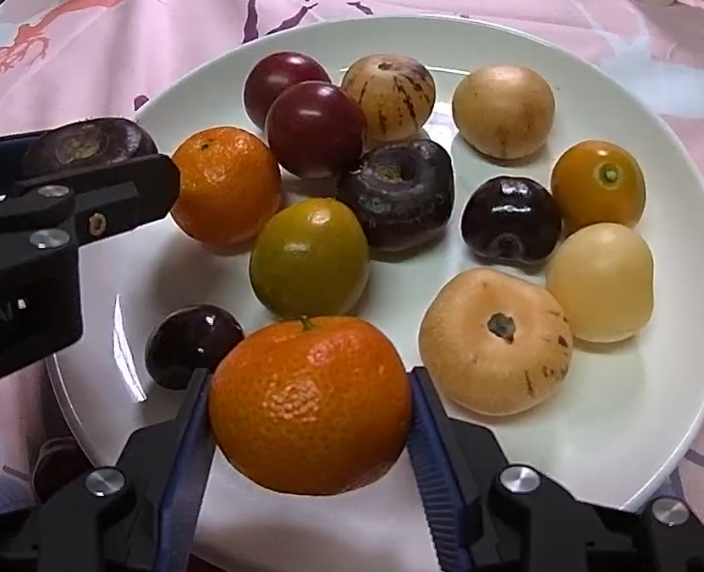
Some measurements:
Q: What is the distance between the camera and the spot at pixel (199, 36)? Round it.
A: Around 13 in.
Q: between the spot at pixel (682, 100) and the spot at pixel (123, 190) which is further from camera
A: The spot at pixel (682, 100) is more distant.
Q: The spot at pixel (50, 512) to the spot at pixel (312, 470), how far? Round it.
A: approx 2 in
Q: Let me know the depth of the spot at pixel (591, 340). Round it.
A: Roughly 6 in from the viewpoint.
